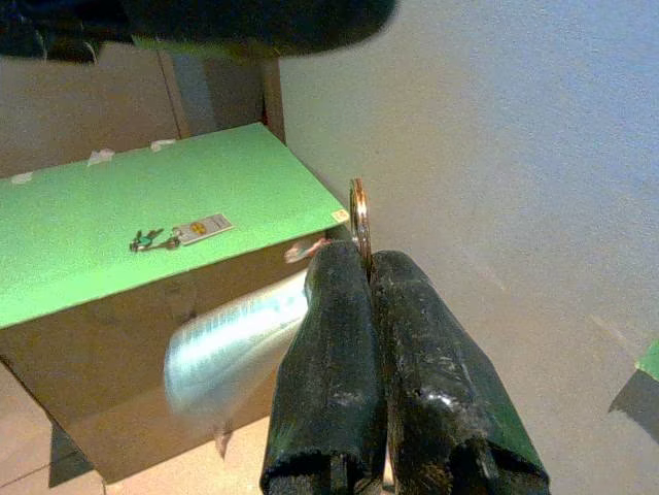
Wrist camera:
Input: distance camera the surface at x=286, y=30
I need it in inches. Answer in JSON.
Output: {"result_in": 4.3}
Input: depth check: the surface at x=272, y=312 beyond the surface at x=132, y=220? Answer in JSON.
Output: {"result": false}
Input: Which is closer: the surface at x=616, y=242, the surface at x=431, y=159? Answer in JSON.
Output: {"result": "surface at x=616, y=242"}
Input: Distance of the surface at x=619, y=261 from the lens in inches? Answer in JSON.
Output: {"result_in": 11.3}
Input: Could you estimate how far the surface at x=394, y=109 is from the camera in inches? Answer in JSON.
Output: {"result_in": 18.4}
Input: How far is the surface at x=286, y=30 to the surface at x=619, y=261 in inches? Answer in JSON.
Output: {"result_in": 11.3}
